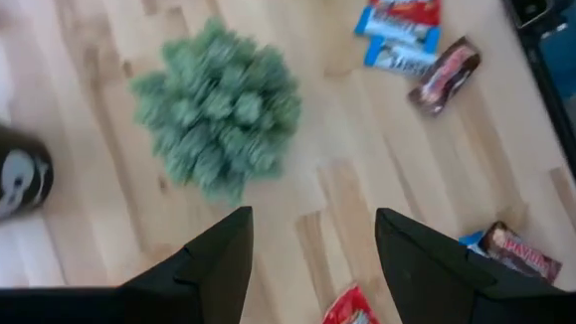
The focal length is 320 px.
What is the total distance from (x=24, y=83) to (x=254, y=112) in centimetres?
32.9

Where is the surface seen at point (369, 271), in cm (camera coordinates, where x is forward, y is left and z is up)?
(35.9, -9.1, -12.3)

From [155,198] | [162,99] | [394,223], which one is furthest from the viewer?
[155,198]

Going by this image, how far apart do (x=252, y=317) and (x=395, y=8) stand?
15.39 inches

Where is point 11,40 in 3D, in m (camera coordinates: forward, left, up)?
(0.384, 0.334, 0.147)

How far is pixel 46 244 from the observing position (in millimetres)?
366

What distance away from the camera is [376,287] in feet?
1.174

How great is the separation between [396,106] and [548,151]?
0.180 m

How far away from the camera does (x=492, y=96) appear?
371mm

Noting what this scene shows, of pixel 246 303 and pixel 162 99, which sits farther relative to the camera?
pixel 246 303

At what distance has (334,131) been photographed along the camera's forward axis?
37.1 centimetres

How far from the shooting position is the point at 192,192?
0.369m

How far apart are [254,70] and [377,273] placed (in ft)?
0.846

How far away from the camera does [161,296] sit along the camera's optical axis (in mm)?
43

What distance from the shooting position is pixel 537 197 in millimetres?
362

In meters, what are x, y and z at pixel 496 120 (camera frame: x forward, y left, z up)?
(0.369, -0.240, 0.047)

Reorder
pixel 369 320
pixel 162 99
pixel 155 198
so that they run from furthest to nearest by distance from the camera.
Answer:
pixel 155 198 → pixel 369 320 → pixel 162 99

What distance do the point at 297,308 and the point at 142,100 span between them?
269 millimetres

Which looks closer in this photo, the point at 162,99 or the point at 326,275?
the point at 162,99

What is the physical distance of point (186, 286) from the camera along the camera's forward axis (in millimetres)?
57

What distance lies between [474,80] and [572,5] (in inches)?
4.28

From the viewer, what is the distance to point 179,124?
250 millimetres

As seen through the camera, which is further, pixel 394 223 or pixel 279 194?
pixel 279 194
